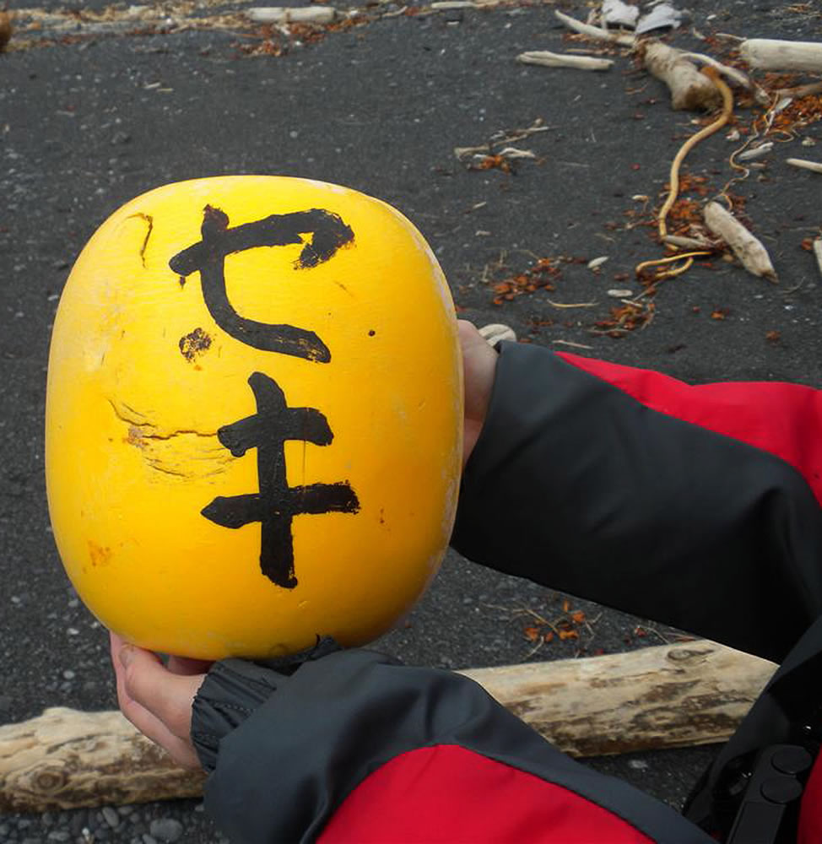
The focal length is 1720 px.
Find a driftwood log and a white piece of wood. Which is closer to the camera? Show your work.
Driftwood log: at (680, 77), depth ~ 424.5 cm
White piece of wood: at (564, 60), depth ~ 473.2 cm
Comparison: 424.5 < 473.2
Closer: driftwood log
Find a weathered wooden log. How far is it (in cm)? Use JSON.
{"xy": [632, 695], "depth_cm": 223.3}
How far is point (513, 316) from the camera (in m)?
3.34
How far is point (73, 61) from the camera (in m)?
5.21
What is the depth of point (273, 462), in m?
1.62
